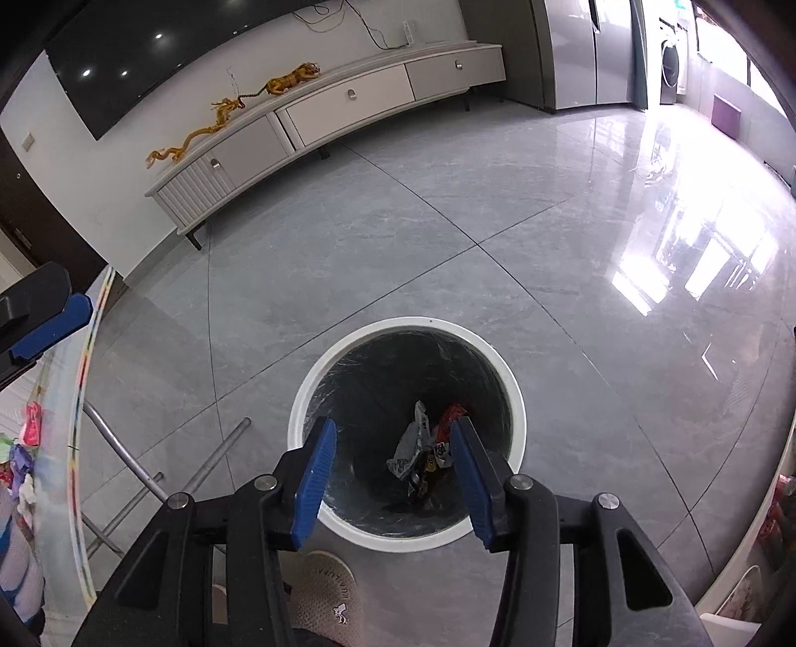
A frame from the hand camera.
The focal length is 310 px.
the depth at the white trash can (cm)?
40.6
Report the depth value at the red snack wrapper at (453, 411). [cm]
45.2
